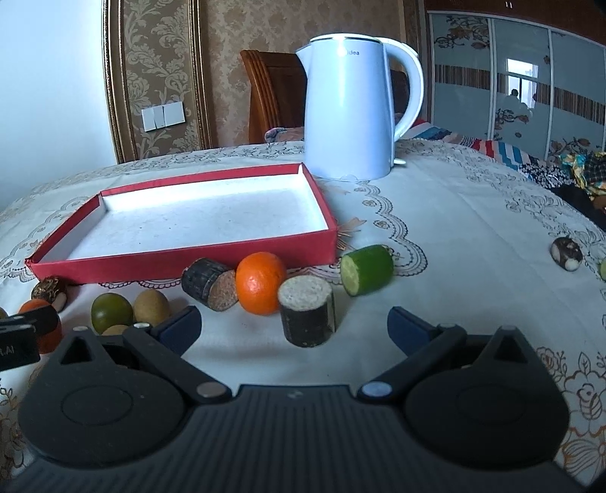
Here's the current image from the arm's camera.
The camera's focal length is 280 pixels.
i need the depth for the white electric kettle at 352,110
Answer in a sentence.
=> Relative to the camera, the white electric kettle at 352,110 sits at a depth of 39.1 centimeters.
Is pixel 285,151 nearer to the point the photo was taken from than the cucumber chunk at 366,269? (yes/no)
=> No.
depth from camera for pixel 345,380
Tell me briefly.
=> In camera coordinates, pixel 345,380 has a depth of 14.4 centimeters.
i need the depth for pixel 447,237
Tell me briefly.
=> Along the camera's viewing axis, pixel 447,237 is 27.1 centimeters out.
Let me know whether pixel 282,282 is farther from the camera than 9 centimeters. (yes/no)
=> Yes.
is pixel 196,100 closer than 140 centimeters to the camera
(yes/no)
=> Yes.
